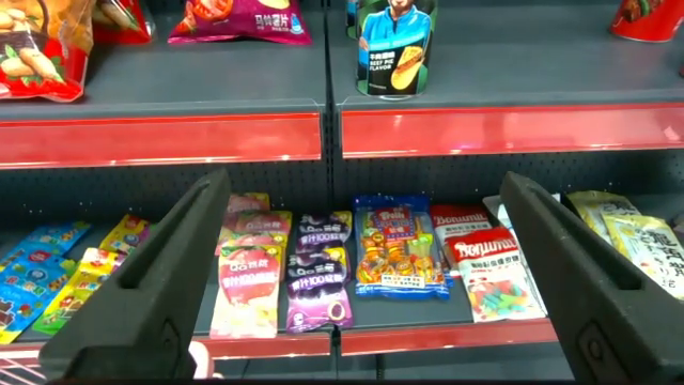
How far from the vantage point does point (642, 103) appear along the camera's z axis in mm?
299

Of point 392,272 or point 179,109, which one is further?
point 392,272

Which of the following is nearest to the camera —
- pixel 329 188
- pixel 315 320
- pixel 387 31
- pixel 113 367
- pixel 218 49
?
pixel 113 367

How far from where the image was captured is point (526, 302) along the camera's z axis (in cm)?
60.0

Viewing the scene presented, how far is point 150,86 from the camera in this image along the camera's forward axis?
32.4 cm

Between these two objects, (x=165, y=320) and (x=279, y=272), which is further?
(x=279, y=272)

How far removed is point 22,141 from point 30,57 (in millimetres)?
74

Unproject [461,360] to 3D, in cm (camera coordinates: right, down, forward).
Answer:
(32.1, 43.4, 93.7)

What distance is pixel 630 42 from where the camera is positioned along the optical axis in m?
0.409

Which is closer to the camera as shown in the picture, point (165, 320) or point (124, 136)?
point (165, 320)

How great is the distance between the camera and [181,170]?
716 mm

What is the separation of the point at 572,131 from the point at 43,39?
479mm

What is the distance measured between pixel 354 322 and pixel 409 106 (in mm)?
415

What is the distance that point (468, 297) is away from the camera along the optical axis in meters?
0.613

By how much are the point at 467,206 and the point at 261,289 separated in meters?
0.472

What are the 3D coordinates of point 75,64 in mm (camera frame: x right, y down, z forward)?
(-253, -130, 321)

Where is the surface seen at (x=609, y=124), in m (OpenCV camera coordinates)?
(0.236, -0.068, 0.303)

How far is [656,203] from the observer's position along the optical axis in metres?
0.791

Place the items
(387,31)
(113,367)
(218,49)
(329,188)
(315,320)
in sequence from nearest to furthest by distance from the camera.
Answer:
1. (113,367)
2. (387,31)
3. (218,49)
4. (315,320)
5. (329,188)

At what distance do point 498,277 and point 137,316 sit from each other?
0.647 meters

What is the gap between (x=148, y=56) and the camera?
15.17 inches

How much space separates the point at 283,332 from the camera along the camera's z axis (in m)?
0.576

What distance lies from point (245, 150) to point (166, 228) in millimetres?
212
